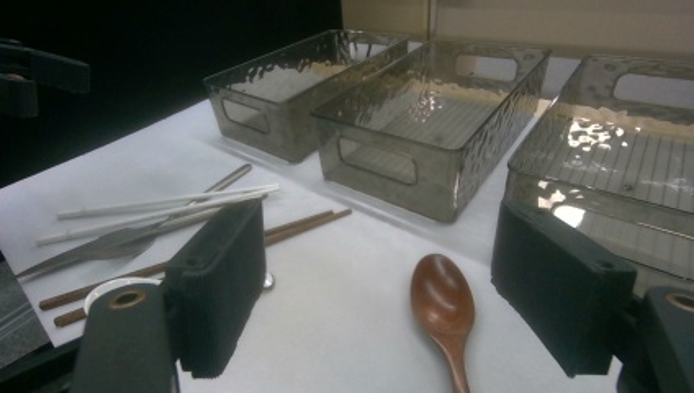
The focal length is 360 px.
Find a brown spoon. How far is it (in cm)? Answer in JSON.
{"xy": [439, 290], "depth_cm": 23.9}
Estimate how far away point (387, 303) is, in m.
0.257
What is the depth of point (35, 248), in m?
0.347
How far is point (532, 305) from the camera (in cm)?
7.5
